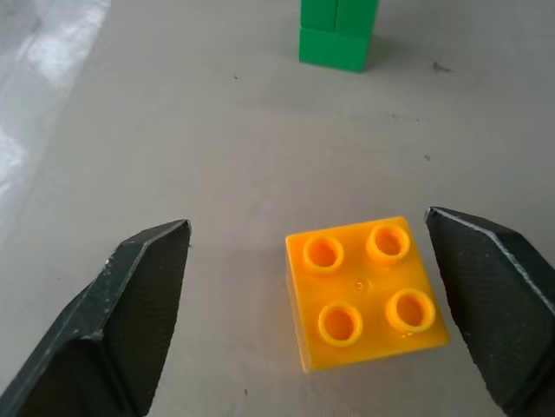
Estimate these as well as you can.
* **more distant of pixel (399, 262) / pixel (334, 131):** pixel (334, 131)
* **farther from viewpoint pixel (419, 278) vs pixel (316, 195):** pixel (316, 195)
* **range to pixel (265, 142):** 14cm
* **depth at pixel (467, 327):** 8cm
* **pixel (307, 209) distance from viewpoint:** 13cm
